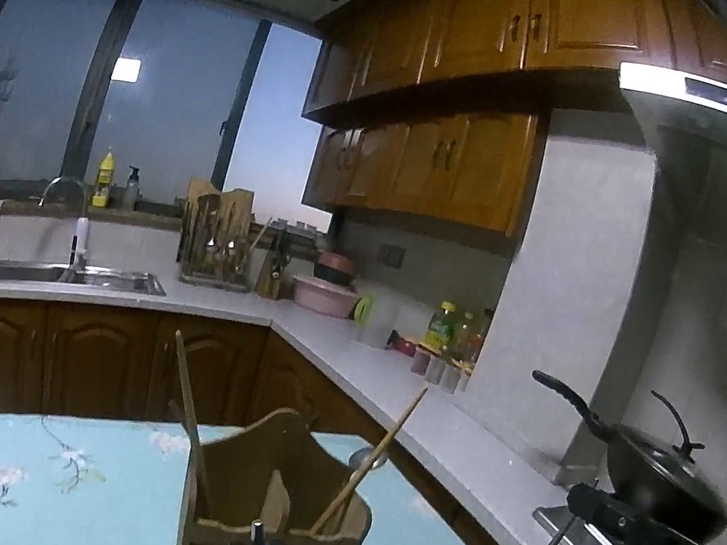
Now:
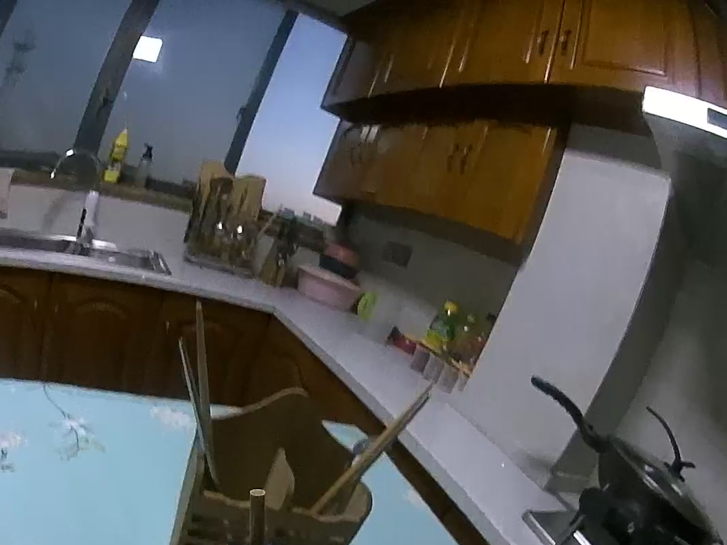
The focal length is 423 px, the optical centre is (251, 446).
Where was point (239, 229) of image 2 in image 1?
[230, 244]
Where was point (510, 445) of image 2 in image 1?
[518, 441]
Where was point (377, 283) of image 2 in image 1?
[373, 287]
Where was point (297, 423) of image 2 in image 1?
[291, 442]
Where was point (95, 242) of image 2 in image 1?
[89, 268]
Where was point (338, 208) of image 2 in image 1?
[328, 215]
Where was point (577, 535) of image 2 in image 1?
[589, 527]
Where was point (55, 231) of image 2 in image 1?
[48, 260]
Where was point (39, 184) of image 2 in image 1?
[28, 213]
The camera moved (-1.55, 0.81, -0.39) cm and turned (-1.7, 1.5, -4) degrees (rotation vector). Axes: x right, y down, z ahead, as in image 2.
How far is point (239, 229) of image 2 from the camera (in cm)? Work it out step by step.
In image 1: (230, 244)
Lens distortion: too large to triangulate
Estimated depth ≈ 147.9 cm
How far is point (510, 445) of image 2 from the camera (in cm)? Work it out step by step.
In image 1: (518, 441)
Lens distortion: too large to triangulate
Estimated depth ≈ 84.7 cm
